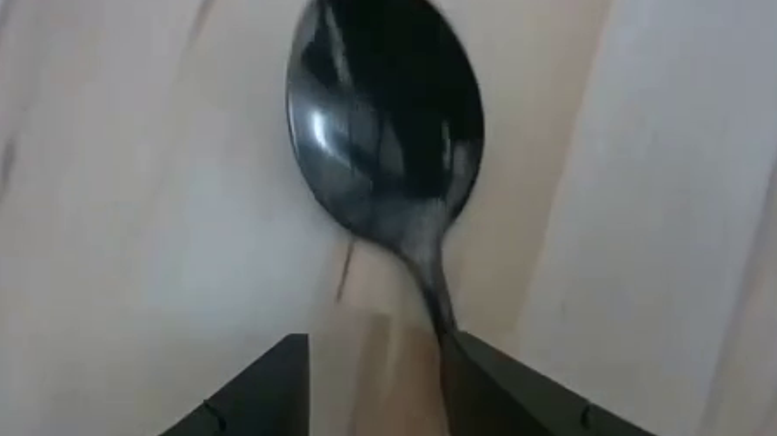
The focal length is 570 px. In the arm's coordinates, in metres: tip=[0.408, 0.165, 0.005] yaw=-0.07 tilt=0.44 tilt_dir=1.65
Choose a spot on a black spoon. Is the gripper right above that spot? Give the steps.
Black spoon: pixel (385, 101)
Where the gripper would land: (383, 356)
Gap right in the image ~ 0.001 m
Gap up in the image ~ 0.049 m
Image right, in the arm's axes = (cos(yaw), sin(yaw)) = (cos(-0.07), sin(-0.07)) = (0.998, -0.070)
Image up, in the arm's axes = (-sin(yaw), cos(yaw)) = (0.070, 0.998)
Move = gap right * image right + gap up * image up = 0.001 * (0.998, -0.070) + 0.049 * (0.070, 0.998) = (0.004, 0.049) m
Target = tip + move = (0.408, 0.165) + (0.004, 0.049) = (0.412, 0.214) m
Distance to move = sqrt(0.004**2 + 0.049**2) = 0.049 m
Lined up (within 0.02 m)? 0.049 >= 0.02, so no
